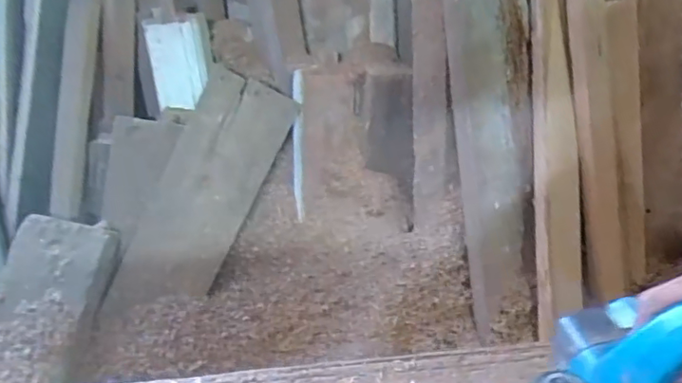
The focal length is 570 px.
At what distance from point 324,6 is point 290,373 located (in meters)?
0.856

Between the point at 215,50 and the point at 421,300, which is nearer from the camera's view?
the point at 421,300

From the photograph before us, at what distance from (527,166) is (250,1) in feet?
2.539

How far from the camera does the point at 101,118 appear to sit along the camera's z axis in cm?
132.1

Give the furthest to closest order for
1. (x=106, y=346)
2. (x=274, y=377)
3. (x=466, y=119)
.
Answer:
1. (x=106, y=346)
2. (x=466, y=119)
3. (x=274, y=377)

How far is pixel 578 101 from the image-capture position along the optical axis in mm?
1098

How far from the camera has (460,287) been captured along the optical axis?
1133mm

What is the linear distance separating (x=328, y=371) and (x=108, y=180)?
0.750 meters

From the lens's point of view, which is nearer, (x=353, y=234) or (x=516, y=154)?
(x=516, y=154)

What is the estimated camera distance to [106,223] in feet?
3.909

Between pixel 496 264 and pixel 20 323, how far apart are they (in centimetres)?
97.4

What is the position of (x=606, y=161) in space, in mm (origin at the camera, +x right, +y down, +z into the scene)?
(552, -62, 1186)

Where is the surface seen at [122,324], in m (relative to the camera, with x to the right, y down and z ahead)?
(-0.456, 0.278, 1.186)

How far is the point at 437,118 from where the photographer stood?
1.075 metres

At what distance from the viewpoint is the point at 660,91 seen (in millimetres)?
1163

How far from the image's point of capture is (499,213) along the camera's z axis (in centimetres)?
110.9

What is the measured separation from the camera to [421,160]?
113.3 cm

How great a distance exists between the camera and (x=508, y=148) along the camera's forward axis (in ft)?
3.623

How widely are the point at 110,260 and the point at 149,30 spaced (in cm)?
50.4

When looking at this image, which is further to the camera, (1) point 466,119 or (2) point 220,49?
(2) point 220,49

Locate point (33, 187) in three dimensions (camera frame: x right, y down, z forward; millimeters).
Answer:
(-674, -9, 1250)

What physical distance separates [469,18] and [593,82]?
280 millimetres

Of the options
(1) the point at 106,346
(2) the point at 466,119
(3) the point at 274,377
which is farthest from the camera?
(1) the point at 106,346
